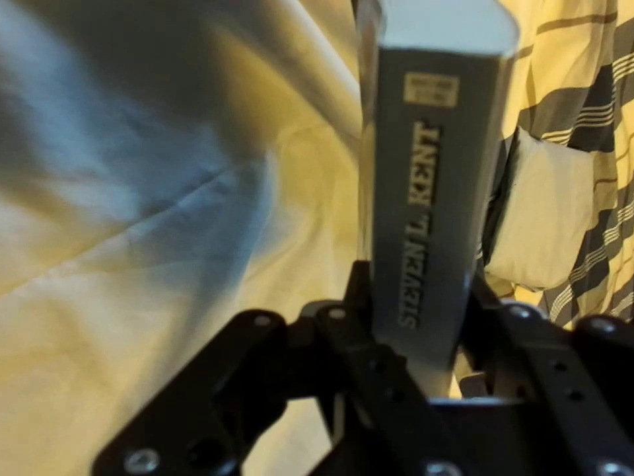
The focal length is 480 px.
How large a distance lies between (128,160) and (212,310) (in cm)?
11.0

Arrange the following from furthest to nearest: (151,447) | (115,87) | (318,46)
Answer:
(318,46), (115,87), (151,447)

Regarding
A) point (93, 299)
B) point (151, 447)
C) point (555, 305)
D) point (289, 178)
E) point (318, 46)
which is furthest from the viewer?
point (555, 305)

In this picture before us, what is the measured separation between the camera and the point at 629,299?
3.781 feet

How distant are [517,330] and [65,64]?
20.9cm

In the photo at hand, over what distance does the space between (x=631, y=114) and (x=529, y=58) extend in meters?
0.427

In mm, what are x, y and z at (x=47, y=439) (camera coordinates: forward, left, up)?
(260, 145, -108)

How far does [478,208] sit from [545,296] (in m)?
0.744

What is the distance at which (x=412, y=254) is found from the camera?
0.397 ft

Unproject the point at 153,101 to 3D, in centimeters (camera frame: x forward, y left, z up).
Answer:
(24.7, 8.3, 6.9)

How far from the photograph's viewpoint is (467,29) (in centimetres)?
8.9

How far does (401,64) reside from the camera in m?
0.090

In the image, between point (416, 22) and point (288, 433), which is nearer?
point (416, 22)

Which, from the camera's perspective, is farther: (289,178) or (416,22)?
(289,178)

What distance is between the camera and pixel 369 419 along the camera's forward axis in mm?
82

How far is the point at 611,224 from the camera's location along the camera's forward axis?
0.884 metres

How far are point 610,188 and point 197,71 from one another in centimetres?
77.2

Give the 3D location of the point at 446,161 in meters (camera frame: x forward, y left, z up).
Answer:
(0.102, -0.027, 0.016)

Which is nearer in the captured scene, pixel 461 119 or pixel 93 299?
pixel 461 119

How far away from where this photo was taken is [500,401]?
0.317 ft

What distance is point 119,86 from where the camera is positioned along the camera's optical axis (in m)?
0.233

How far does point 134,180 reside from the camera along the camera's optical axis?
0.253 m

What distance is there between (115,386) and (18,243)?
10.2 cm
